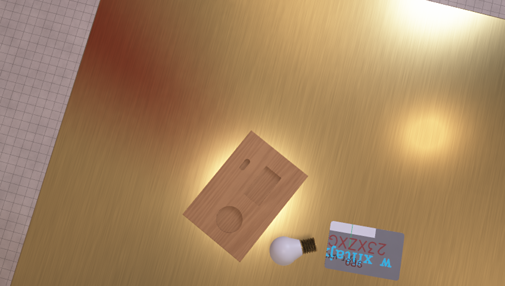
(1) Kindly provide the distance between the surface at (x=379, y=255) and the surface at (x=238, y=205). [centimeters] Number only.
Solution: 17.2
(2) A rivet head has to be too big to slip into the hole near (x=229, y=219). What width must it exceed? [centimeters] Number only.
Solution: 3.0
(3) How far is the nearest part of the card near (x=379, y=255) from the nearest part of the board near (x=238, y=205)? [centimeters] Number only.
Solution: 5.4
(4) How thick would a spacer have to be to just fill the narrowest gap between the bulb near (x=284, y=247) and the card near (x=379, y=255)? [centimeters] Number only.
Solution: 1.7
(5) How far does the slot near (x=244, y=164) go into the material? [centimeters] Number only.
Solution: 0.3
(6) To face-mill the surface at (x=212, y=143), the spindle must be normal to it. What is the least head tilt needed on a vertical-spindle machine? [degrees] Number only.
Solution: 0
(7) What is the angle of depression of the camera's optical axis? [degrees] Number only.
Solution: 83
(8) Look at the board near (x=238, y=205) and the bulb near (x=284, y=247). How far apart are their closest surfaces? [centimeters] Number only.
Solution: 1.4
